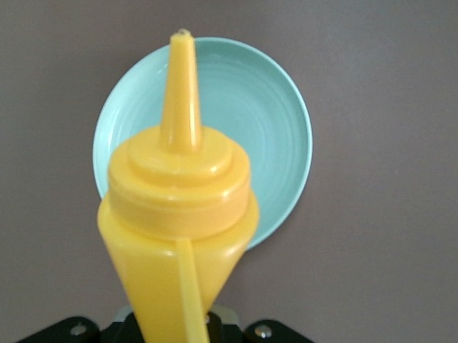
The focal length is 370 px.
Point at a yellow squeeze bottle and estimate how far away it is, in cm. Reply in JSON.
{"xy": [178, 212], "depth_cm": 8.5}
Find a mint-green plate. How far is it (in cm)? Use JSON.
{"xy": [251, 100], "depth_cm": 33.6}
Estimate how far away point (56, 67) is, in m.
0.405
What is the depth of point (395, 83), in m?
0.316
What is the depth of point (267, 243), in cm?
32.1
